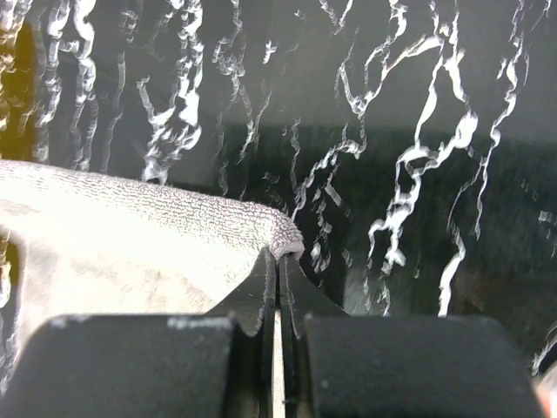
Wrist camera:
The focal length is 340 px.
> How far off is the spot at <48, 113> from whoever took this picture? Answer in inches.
~14.7 in.
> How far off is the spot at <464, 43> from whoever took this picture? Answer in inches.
~8.8 in.
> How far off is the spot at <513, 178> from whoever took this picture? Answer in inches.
~8.4 in.
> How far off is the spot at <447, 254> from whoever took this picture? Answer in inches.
~8.9 in.
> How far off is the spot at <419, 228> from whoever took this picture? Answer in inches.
~9.2 in.
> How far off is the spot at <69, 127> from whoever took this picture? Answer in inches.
~14.2 in.
